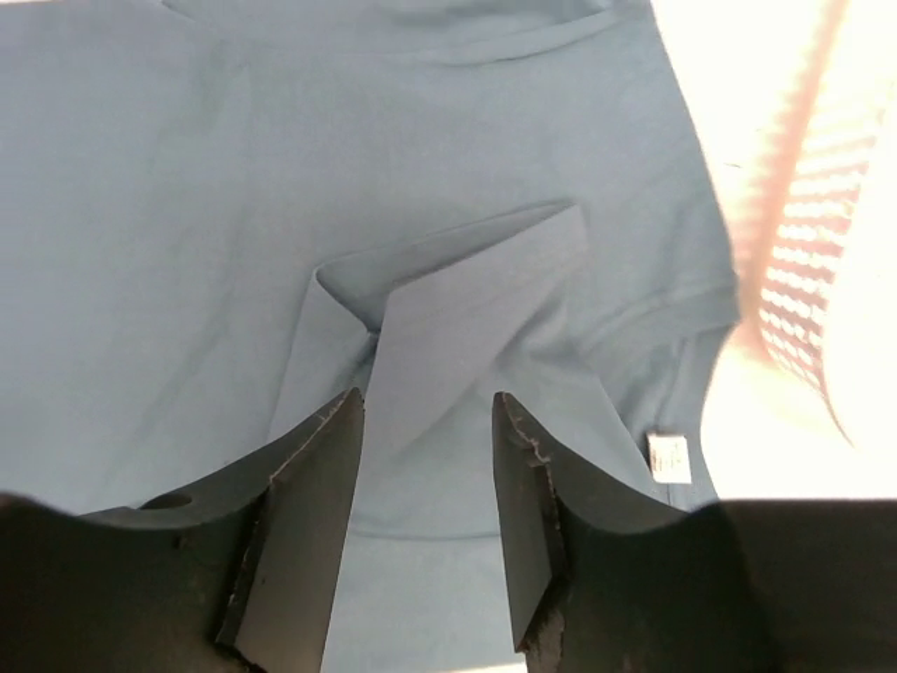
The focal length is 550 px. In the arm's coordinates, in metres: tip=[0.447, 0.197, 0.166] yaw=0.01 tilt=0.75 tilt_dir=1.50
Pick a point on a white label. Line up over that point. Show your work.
White label: at (670, 468)
Going straight down, the gripper lands at: (416, 337)
Offset right in the picture: about 0.147 m
Offset up in the picture: about -0.077 m
Picture right, in the arm's axes = (cos(yaw), sin(yaw)) = (cos(0.01), sin(0.01)) = (1.000, 0.010)
Picture up, in the arm's axes = (-sin(yaw), cos(yaw)) = (-0.010, 1.000)
Move = offset right * picture right + offset up * picture up = 0.147 * (1.000, 0.010) + (-0.077) * (-0.010, 1.000) = (0.148, -0.076) m
Goal = tip + move = (0.447, 0.197) + (0.148, -0.076) = (0.595, 0.121) m
Length of the move = sqrt(0.148^2 + (-0.076)^2) = 0.166 m
Lined up before the move (within 0.02 m)? 0.166 >= 0.02, so no
